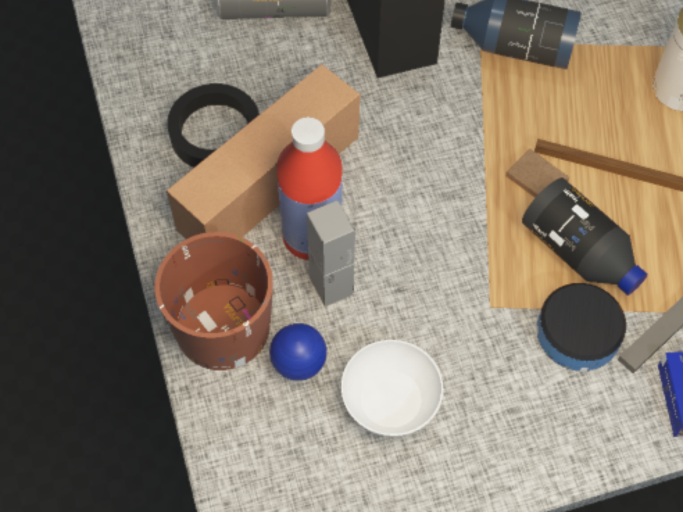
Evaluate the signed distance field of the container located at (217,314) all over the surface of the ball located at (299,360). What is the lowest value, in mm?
9 mm

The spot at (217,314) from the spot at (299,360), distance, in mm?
119 mm

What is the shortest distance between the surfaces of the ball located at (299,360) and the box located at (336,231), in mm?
39 mm

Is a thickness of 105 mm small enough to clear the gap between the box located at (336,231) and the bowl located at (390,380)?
nope

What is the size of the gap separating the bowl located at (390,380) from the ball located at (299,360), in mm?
23 mm

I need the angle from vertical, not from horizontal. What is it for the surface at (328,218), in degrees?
90°

